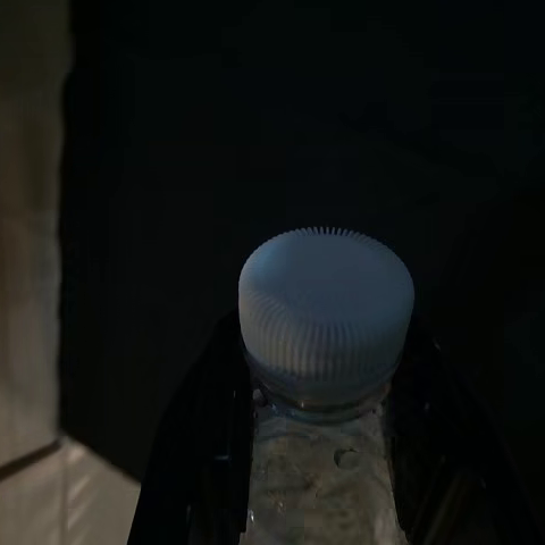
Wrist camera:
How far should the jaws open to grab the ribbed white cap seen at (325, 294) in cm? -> 2.7
